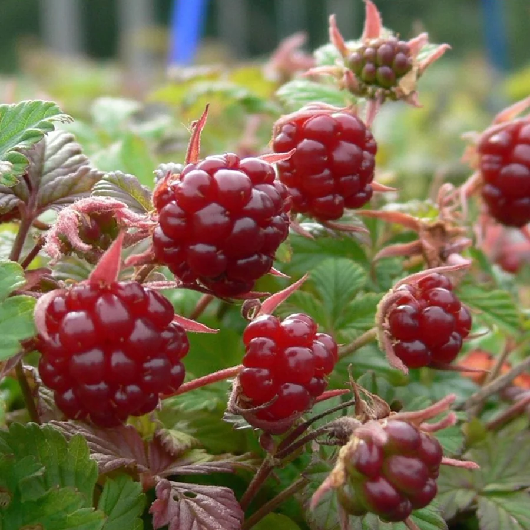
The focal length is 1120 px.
the red raspberry at pixel column 111, row 351_width:
0.015 metres
the hairy stem at pixel column 206, row 380 to the red raspberry at pixel column 111, row 351 straight line:
0.015 metres
